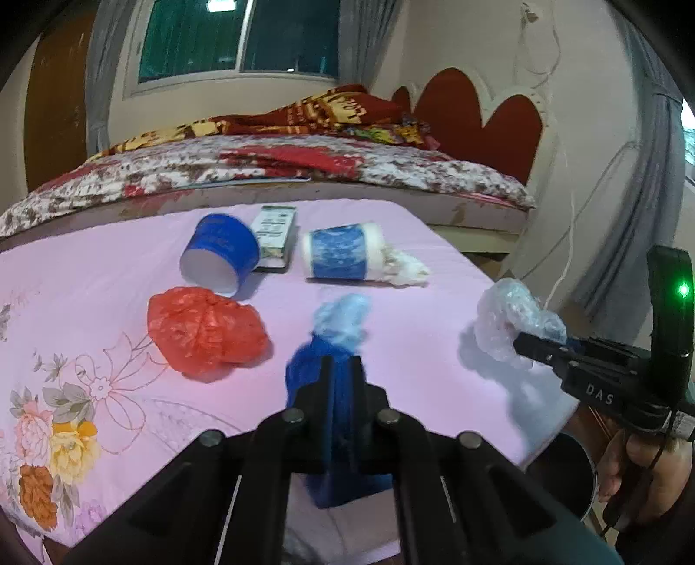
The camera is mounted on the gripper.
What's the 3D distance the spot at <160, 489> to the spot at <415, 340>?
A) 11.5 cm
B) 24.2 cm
B)
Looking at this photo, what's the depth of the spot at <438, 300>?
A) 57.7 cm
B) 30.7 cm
B)
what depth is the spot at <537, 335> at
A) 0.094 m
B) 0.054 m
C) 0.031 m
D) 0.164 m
D)
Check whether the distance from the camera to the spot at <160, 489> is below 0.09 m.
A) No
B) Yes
B)
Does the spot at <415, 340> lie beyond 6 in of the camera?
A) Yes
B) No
A)
